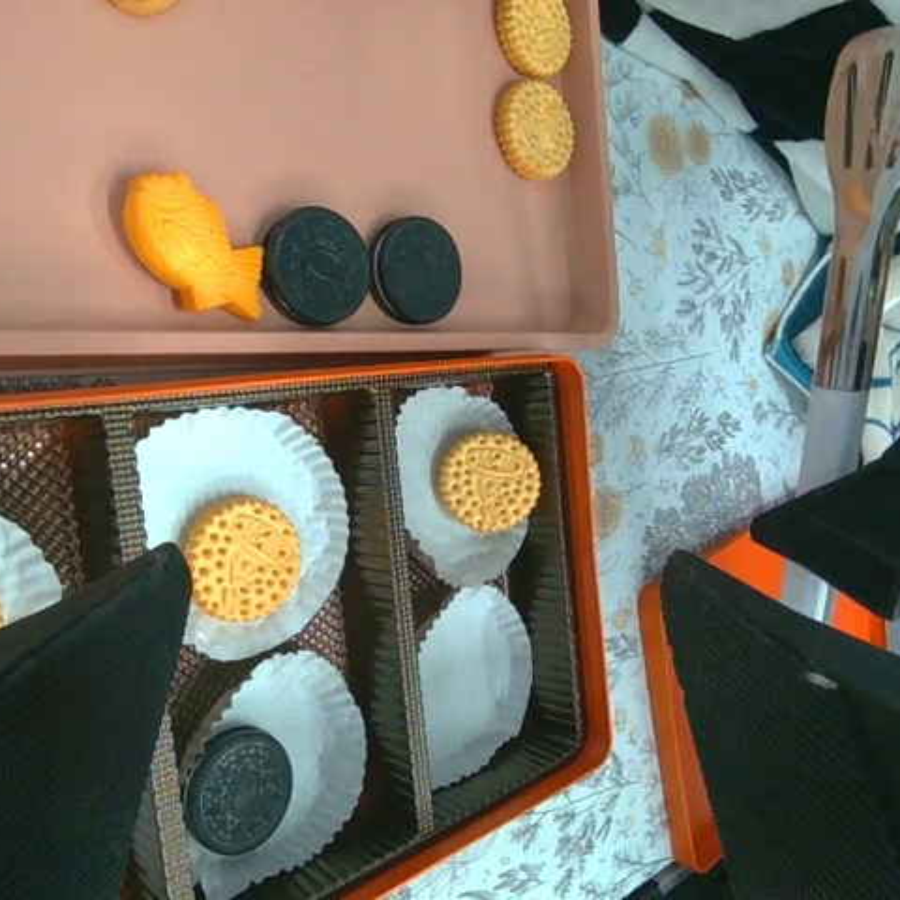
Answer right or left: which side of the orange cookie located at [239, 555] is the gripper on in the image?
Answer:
right
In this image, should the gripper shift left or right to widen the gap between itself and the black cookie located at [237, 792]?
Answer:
right
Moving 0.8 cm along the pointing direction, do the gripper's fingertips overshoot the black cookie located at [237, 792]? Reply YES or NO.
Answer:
NO
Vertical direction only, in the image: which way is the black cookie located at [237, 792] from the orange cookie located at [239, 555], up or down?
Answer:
down
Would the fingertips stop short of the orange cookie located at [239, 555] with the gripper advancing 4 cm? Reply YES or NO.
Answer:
YES
